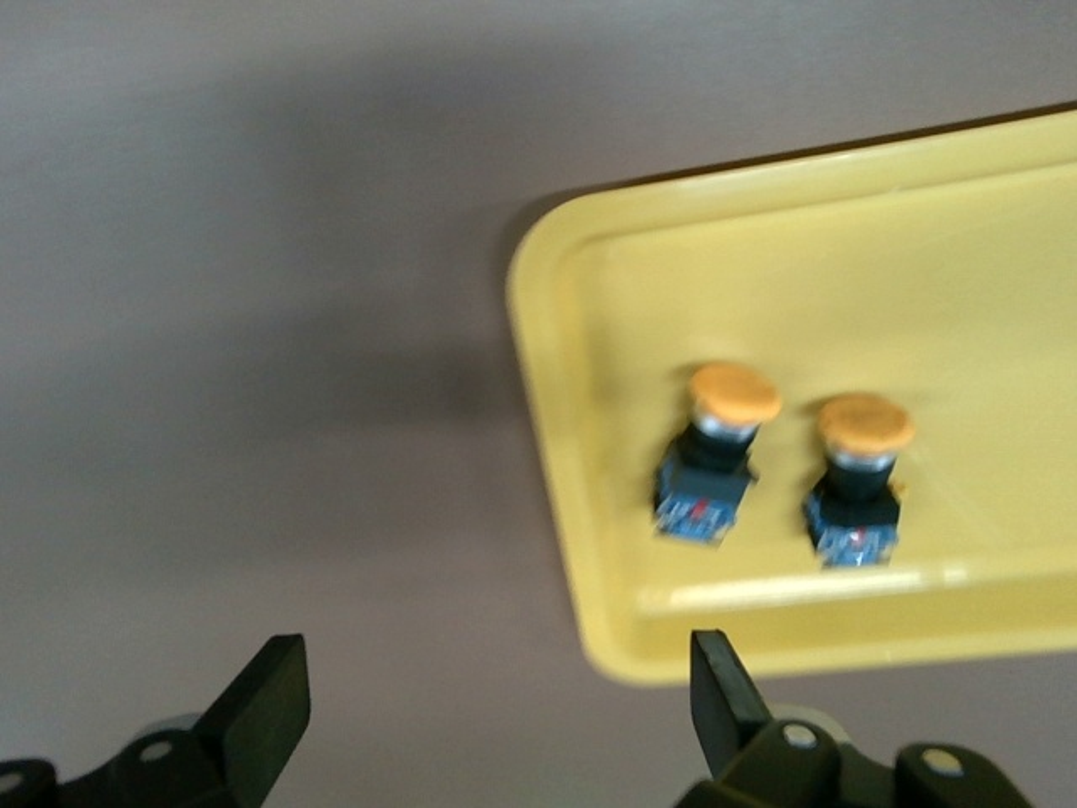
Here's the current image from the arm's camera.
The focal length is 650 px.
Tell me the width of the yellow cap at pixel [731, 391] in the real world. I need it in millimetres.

39mm

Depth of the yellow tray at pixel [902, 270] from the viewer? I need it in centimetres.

26.9cm

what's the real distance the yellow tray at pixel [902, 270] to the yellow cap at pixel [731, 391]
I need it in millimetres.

86mm

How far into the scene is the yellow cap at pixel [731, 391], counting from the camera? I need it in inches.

11.0in

